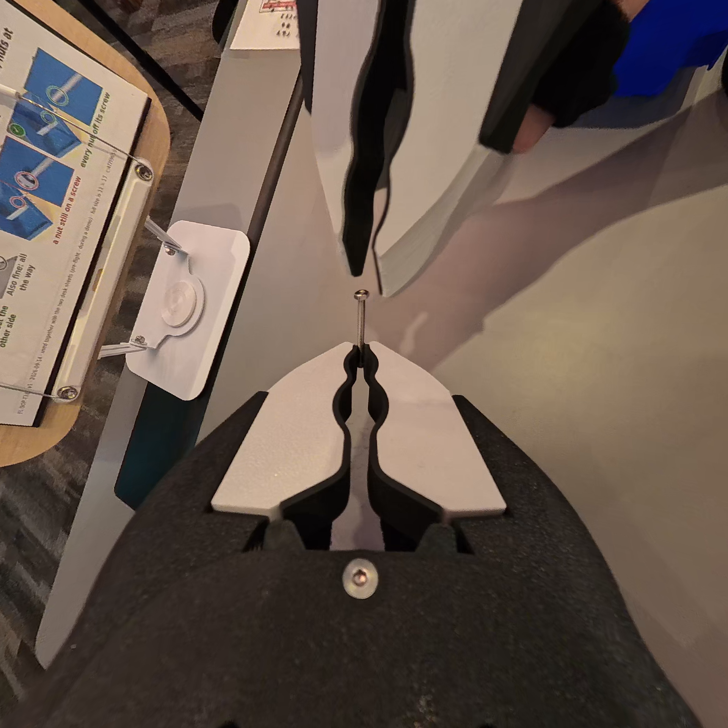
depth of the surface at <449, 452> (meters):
0.077
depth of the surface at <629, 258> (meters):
0.235
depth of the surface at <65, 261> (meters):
0.238
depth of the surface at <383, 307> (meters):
0.306
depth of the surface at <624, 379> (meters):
0.227
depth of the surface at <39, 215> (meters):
0.225
